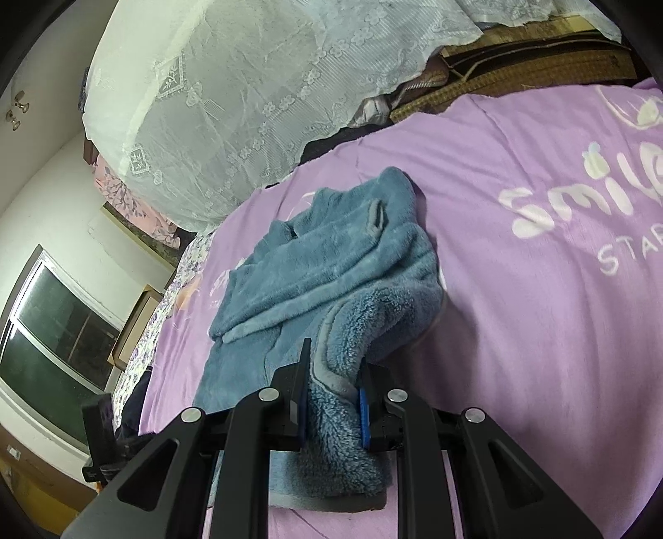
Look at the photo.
The point at (x=531, y=294) and the fleece garment located at (x=332, y=265): which of them is farther from the lens? Answer in a sentence.
Out of the point at (x=531, y=294) and the fleece garment located at (x=332, y=265), the one further from the camera is the fleece garment located at (x=332, y=265).
The point at (x=507, y=158) and the bedspread located at (x=518, y=332): which of them is farther from the lens? Answer in a sentence.
Out of the point at (x=507, y=158) and the bedspread located at (x=518, y=332), the one further from the camera is the point at (x=507, y=158).
The point at (x=195, y=311) and the point at (x=175, y=139): which of them is farther from the lens? Answer in a sentence.
Out of the point at (x=195, y=311) and the point at (x=175, y=139), the one further from the camera is the point at (x=175, y=139).
The point at (x=447, y=406) and the point at (x=253, y=388): which of them is farther from the lens? Answer in a sentence.
Out of the point at (x=447, y=406) and the point at (x=253, y=388), the one further from the camera is the point at (x=253, y=388).
Along the viewing direction, how far away is the point at (x=530, y=290)? Answer in a sentence.
In camera coordinates, the point at (x=530, y=290) has a depth of 13.1 cm.
What is the Euclidean distance between the bedspread located at (x=518, y=332) and the fleece garment located at (x=332, y=265)? Answer in a sentence.
The straight-line distance between the bedspread located at (x=518, y=332) and the fleece garment located at (x=332, y=265) is 18.6 cm.
